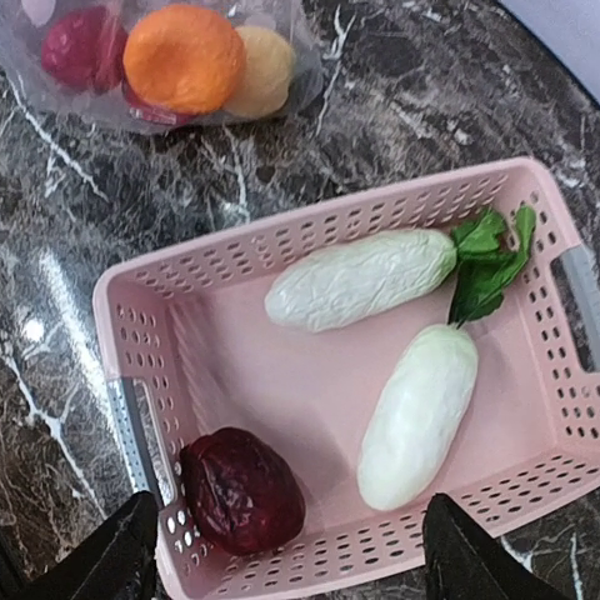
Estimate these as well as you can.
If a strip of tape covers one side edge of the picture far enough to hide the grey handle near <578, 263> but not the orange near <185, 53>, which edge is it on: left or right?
right
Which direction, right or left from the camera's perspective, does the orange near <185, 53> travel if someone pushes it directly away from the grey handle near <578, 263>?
left
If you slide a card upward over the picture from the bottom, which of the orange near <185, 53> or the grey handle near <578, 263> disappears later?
the orange
